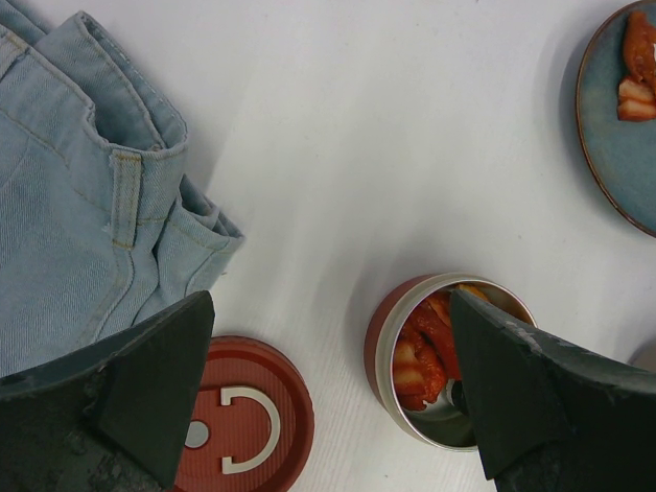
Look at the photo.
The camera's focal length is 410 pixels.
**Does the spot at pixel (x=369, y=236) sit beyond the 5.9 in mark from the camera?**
Yes

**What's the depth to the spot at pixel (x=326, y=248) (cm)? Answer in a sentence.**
The estimated depth of the spot at pixel (x=326, y=248) from the camera is 29.5 cm.

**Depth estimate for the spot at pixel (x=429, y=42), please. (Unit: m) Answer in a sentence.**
The distance between the lens and the spot at pixel (x=429, y=42) is 0.323 m.

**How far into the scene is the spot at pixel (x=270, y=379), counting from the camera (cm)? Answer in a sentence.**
The distance between the lens and the spot at pixel (x=270, y=379) is 26.9 cm.

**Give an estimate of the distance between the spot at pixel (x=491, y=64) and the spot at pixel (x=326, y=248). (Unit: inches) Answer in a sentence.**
The real-world distance between the spot at pixel (x=491, y=64) and the spot at pixel (x=326, y=248) is approximately 8.2 in.

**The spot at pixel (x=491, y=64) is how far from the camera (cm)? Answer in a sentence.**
The camera is separated from the spot at pixel (x=491, y=64) by 33.4 cm.

